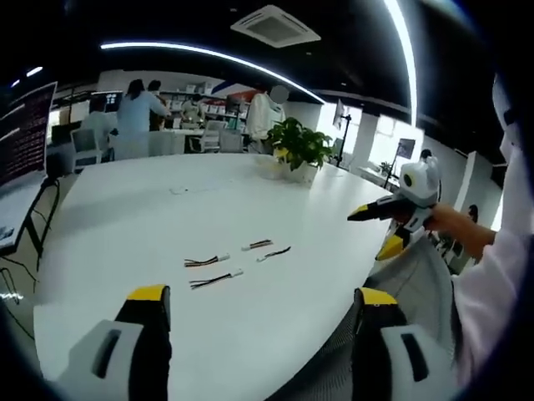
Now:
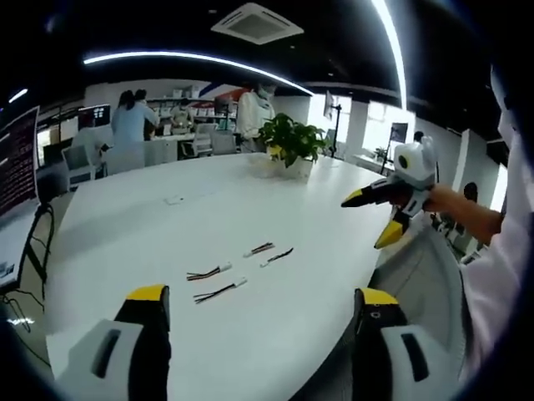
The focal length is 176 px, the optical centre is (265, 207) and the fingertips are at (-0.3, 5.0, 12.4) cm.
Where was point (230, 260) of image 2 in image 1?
[229, 251]
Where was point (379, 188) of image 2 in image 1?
[384, 204]
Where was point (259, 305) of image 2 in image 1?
[254, 297]
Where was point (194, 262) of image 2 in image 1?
[193, 250]
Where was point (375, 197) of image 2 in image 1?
[380, 213]
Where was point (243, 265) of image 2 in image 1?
[240, 257]
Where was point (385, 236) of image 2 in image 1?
[385, 249]
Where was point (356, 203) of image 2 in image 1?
[361, 217]
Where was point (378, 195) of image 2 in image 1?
[382, 211]
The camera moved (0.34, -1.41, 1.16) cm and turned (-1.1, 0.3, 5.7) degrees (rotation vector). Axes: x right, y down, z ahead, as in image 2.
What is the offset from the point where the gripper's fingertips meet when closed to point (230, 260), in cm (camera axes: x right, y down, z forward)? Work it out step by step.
In image 1: (229, 251)
Lens distortion: small
With the camera's turn undone = (229, 251) rotated by (1.1, -0.3, -5.7) degrees = (233, 251)
Shift in y = 251 - 260 = -9 px, too small to triangulate
Depth by eye ≈ 34.4 cm
Right of the camera ≈ -7.1 cm
Down from the camera ≈ 10.7 cm
Offset = (right, down, depth) - fingertips = (-7.1, 10.7, 34.4) - (-0.3, 5.0, 12.4) = (-6.8, 5.7, 22.0) cm
Between the fingers? no
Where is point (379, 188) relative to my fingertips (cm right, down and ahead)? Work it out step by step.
In image 1: (384, 204)
Lens distortion: too large to triangulate
Depth by eye ≈ 25.6 cm
Right of the camera ≈ 19.5 cm
Down from the camera ≈ -3.3 cm
Offset = (right, down, depth) - fingertips = (19.5, -3.3, 25.6) - (-0.3, 5.0, 12.4) = (19.8, -8.3, 13.2) cm
Between the fingers? no
